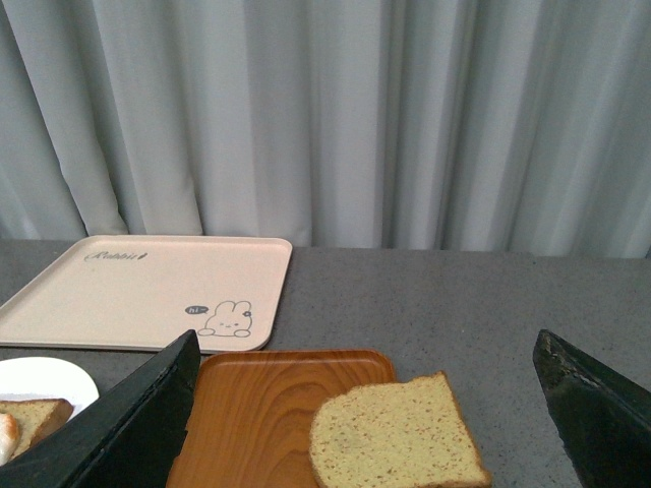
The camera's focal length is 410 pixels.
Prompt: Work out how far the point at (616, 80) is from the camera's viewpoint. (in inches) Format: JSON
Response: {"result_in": 21.4}

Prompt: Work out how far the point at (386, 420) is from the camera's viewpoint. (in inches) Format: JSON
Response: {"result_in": 14.7}

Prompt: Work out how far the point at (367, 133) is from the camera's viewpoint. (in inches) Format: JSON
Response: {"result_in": 23.7}

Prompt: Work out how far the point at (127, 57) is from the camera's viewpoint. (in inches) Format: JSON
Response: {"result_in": 21.3}

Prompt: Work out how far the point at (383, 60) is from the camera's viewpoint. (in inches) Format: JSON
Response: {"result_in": 21.7}

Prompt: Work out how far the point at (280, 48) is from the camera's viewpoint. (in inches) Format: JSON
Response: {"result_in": 21.5}

